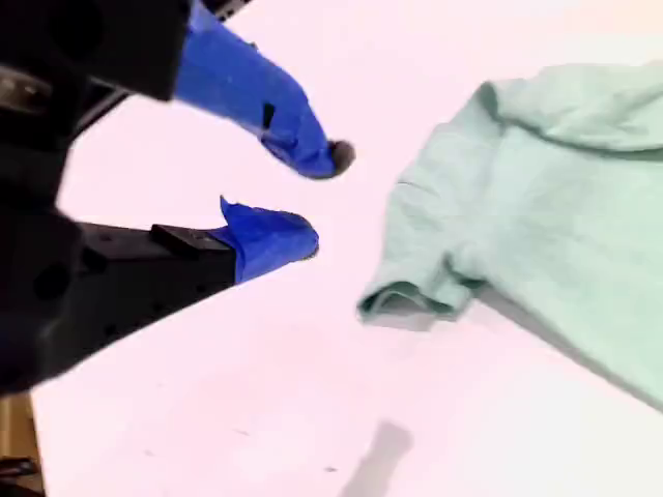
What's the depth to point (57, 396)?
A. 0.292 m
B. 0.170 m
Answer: A.
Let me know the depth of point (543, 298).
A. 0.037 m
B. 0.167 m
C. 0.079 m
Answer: B.
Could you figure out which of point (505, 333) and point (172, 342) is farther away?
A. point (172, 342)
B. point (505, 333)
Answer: A.
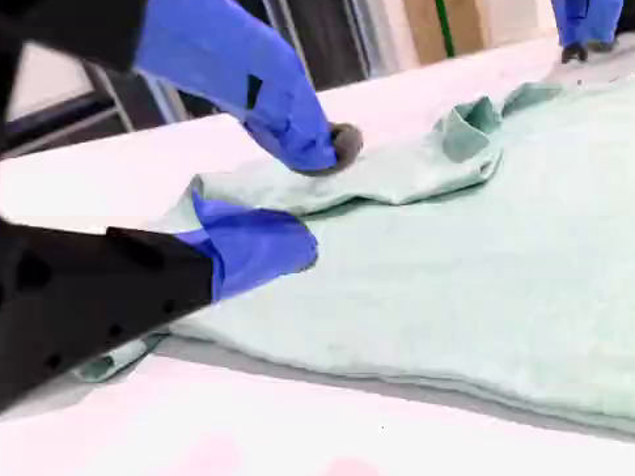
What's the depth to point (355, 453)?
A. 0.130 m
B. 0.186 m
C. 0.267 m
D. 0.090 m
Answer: A.
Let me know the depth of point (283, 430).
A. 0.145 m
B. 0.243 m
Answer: A.
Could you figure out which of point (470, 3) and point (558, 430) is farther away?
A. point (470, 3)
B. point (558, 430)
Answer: A.
